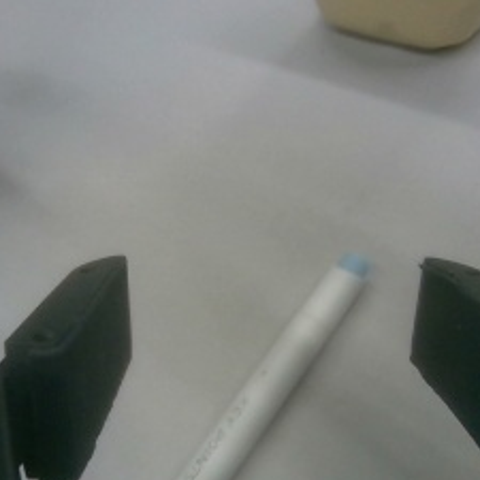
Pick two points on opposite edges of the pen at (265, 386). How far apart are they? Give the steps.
Real size: about 1.2 cm
Edge pixels: (252, 377), (285, 401)
Size in pixels = sqrt((285 - 252)^2 + (401 - 377)^2) = 41 px
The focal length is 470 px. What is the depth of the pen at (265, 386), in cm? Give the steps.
Depth = focal length * real size / size in pixels = 470 * 1.2 / 41 = 13.8 cm
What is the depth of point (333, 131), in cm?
20.4
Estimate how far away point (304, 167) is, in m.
0.20
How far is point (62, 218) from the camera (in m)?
0.21
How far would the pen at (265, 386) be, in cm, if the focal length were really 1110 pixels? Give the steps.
Depth = focal length * real size / size in pixels = 1110 * 1.2 / 41 = 32.5 cm
